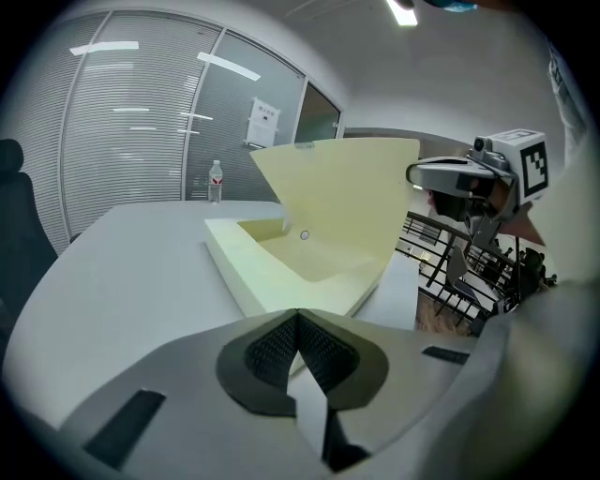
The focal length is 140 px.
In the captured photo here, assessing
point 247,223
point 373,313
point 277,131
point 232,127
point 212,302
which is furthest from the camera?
point 277,131

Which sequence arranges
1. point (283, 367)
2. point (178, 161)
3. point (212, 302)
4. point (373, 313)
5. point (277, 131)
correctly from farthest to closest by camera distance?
point (277, 131), point (178, 161), point (373, 313), point (212, 302), point (283, 367)

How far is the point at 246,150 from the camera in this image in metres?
1.18

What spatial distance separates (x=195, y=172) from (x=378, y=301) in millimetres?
1424

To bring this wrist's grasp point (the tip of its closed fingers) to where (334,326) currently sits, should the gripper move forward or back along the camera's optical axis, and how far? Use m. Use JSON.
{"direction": "back", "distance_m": 0.035}

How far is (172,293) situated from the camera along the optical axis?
0.502 ft

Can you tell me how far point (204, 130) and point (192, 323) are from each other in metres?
1.40

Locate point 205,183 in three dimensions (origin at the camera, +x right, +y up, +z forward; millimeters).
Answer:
(-802, 518, 1069)

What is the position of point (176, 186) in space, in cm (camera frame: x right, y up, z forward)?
(-96.8, 45.1, 89.3)

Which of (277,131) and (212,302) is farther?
(277,131)

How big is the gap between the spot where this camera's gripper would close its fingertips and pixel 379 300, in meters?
0.20

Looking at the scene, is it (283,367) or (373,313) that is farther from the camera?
(373,313)

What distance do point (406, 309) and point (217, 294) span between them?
32.4cm

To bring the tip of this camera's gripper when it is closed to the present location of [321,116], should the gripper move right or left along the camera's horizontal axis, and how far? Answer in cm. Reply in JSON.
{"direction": "right", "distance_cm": 35.9}

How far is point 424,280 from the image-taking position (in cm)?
155.3

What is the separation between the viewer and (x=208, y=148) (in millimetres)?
952

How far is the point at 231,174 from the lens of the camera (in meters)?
1.20

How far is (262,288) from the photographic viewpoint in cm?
14.2

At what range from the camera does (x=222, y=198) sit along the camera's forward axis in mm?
1238

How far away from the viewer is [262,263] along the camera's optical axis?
17.4cm

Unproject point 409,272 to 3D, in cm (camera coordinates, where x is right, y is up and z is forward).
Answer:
(34.5, -9.4, 36.2)

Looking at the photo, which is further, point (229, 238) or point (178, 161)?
point (178, 161)

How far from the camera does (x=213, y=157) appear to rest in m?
1.01

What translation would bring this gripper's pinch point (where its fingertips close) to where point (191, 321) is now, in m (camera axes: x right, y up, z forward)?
(-0.132, -0.041, 0.021)

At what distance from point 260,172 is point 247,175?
0.15 meters

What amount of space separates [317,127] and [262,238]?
2244mm

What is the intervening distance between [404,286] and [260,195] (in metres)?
1.54
